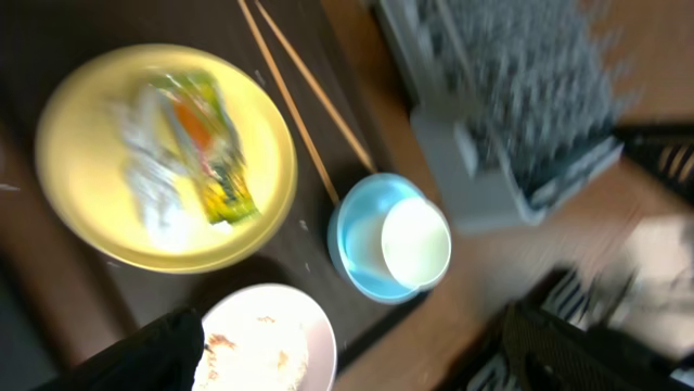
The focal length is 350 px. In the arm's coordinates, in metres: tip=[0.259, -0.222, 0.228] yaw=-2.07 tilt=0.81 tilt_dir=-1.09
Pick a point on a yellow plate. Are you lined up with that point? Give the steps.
Yellow plate: pixel (82, 156)
Going straight down, the gripper lands at: (206, 281)
Gap right in the picture: about -0.095 m
Gap up in the picture: about 0.091 m
Picture right, in the arm's axes = (cos(yaw), sin(yaw)) = (cos(-2.07), sin(-2.07)) = (-0.479, -0.878)
Picture up, in the arm's axes = (-sin(yaw), cos(yaw)) = (0.878, -0.479)
Move = gap right * picture right + gap up * picture up = -0.095 * (-0.479, -0.878) + 0.091 * (0.878, -0.479) = (0.125, 0.040) m
Target = tip + move = (0.259, -0.222) + (0.125, 0.040) = (0.384, -0.182) m
Length of the move = sqrt(0.125^2 + 0.040^2) = 0.131 m
Lined up (within 0.02 m)? 0.131 >= 0.02, so no
